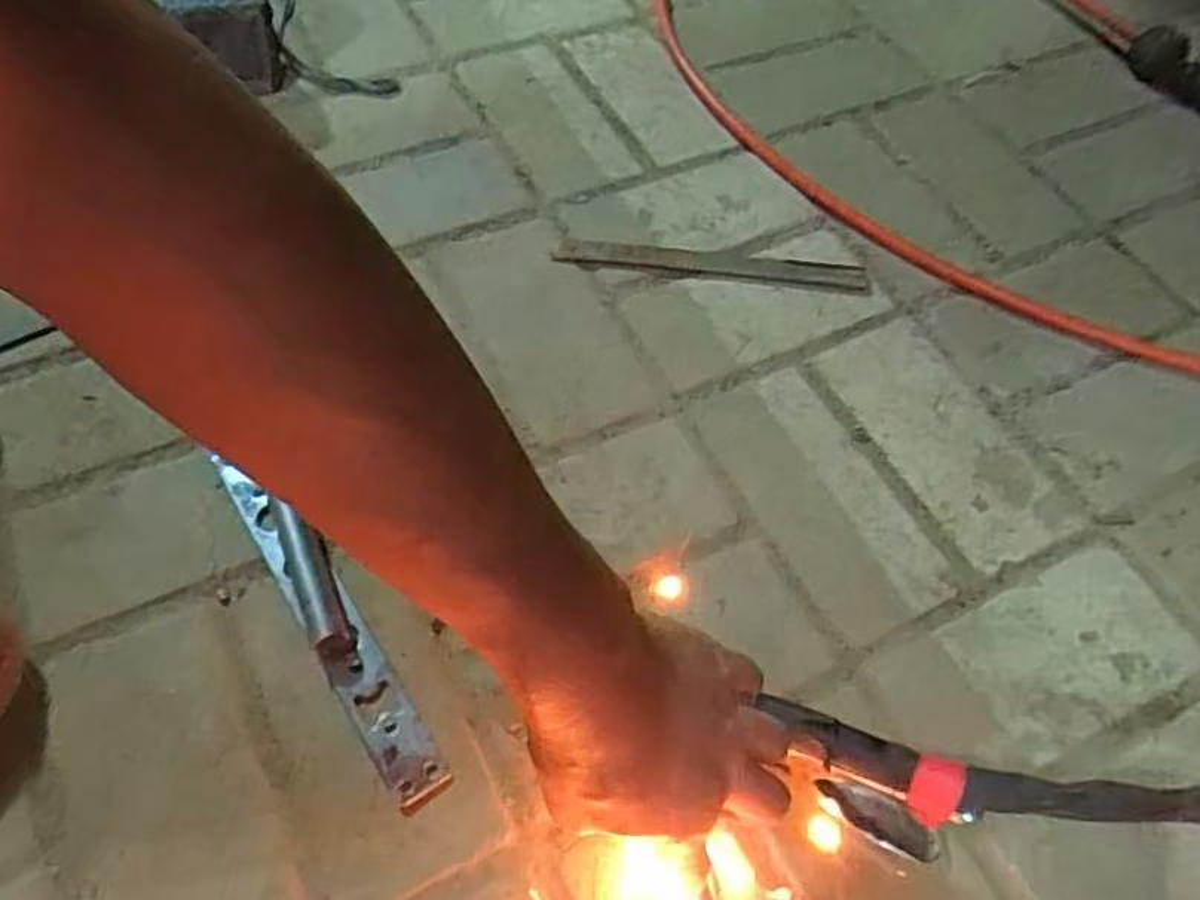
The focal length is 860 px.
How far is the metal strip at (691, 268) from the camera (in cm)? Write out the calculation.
Edge pixels: (556, 250), (870, 280)
True size: about 23.3 cm
Size in pixels = sqrt((870 - 556)^2 + (280 - 250)^2) = 315 px
Distance from the camera = focal length * true size / size in pixels = 860 * 23.3 / 315 = 63.6 cm
